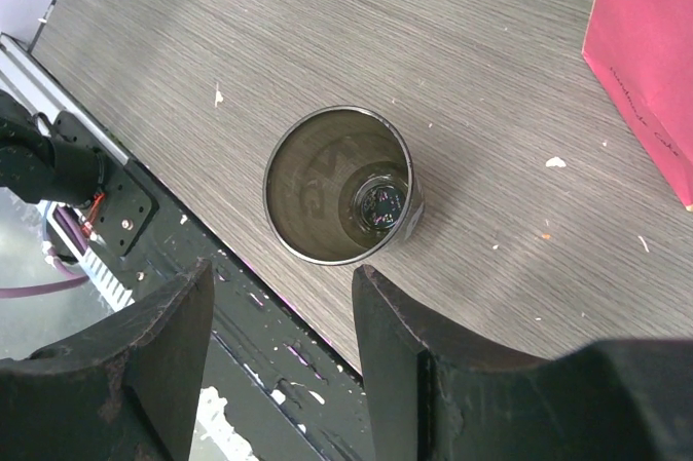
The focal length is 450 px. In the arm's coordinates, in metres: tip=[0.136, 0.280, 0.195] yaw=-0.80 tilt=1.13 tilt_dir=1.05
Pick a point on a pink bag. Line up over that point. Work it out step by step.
Pink bag: at (657, 44)
Spot straight below the gripper: (417, 286)
Error right in the picture ≈ 0.125 m
Error up in the picture ≈ 0.092 m
Picture right, in the arm's axes = (cos(yaw), sin(yaw)) = (cos(-0.80), sin(-0.80)) = (0.697, -0.717)
Picture up, in the arm's axes = (-sin(yaw), cos(yaw)) = (0.717, 0.697)
Move = error right × picture right + error up × picture up = 0.125 × (0.697, -0.717) + 0.092 × (0.717, 0.697) = (0.153, -0.026) m
New position = tip + move = (0.136, 0.280) + (0.153, -0.026) = (0.289, 0.254) m
Distance to move = √(0.153² + (-0.026)²) = 0.155 m
Lined up before moving (within 0.02 m)? 0.155 ≥ 0.02, so no
